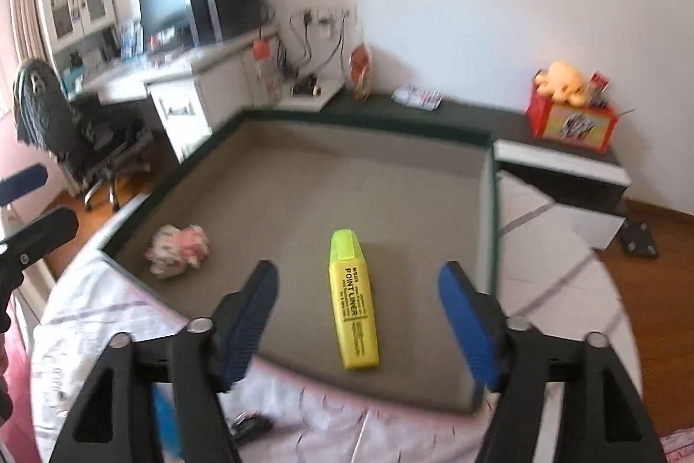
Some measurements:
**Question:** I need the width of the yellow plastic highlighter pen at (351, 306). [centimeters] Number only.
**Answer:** 2.7

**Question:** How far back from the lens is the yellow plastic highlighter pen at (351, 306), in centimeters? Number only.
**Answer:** 18.0

